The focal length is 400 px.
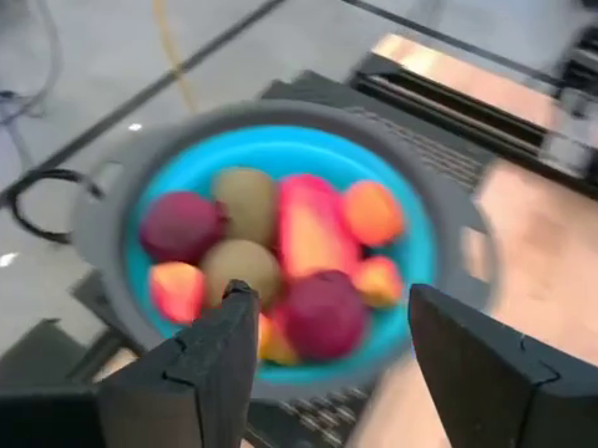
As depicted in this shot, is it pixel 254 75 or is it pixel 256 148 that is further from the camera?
pixel 254 75

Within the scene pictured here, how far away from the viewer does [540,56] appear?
2187mm

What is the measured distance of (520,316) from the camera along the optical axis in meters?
0.44

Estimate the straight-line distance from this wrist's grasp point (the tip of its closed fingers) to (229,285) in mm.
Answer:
109

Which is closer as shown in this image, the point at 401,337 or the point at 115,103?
the point at 401,337

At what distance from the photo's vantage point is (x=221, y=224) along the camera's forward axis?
0.24m

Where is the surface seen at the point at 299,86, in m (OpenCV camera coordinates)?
(0.000, -0.144, 0.423)

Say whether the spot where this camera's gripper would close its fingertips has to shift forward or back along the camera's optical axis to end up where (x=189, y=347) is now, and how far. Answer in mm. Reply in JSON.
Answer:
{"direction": "back", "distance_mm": 40}

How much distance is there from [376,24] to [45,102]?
1.72m

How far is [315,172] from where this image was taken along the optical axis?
30.3cm

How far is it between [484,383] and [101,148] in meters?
1.75

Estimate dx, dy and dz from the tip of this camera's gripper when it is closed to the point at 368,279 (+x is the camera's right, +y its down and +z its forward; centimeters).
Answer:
(3.2, 1.3, 13.2)

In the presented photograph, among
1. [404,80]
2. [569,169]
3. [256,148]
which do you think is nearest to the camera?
[256,148]

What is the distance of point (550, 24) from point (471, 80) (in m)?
2.28

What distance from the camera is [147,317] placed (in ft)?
0.65

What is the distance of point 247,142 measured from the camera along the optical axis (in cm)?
29.4

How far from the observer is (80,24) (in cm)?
203.8

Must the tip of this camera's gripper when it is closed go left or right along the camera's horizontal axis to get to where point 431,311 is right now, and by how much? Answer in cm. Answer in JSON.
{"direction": "right", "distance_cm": 2.1}

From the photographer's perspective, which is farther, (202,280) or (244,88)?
(244,88)

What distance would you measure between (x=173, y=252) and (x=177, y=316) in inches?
1.56

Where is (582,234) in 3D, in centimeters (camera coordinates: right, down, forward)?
(35.7, 1.3, 50.7)

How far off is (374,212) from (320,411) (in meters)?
0.13

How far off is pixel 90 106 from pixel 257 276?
71.35 inches

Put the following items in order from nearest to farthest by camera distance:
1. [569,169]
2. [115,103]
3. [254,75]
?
[569,169]
[115,103]
[254,75]

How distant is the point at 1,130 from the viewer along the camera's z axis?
1611 mm

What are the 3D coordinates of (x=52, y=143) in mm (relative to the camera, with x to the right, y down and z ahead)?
(-980, -319, 1585)

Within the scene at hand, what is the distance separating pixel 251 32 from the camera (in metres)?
2.12
